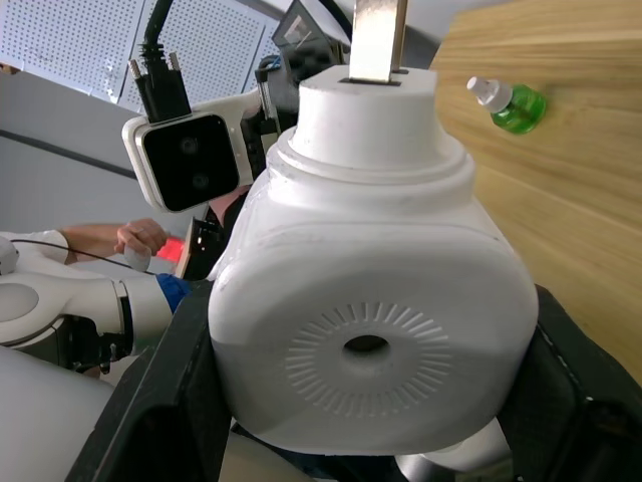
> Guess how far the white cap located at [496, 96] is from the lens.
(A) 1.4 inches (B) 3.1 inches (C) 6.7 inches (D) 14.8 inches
D
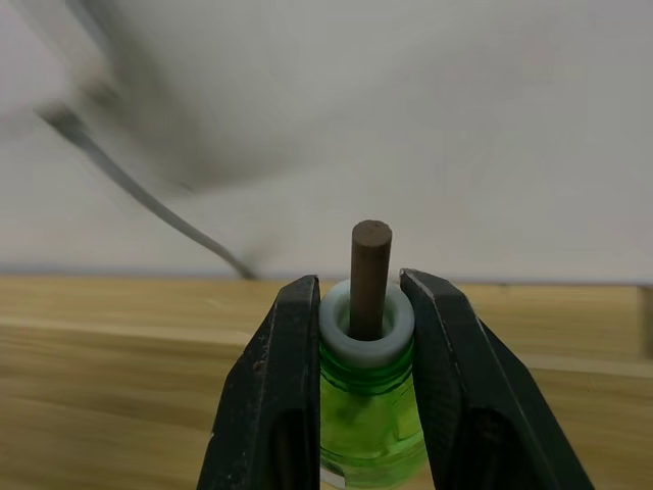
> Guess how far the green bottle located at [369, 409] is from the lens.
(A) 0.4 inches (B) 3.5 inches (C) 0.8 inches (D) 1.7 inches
B
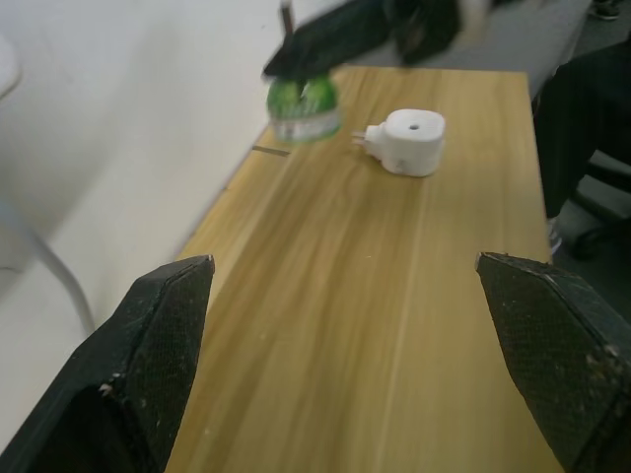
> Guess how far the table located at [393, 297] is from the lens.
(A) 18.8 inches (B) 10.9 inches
B
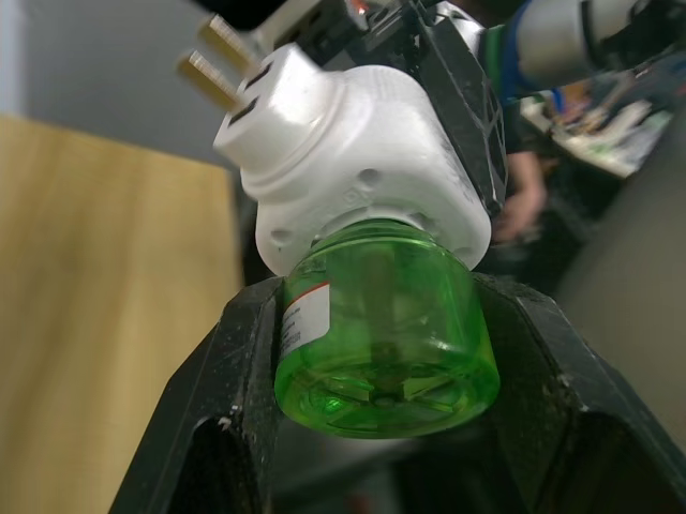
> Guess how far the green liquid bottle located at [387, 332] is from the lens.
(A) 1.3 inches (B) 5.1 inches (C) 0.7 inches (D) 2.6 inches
D
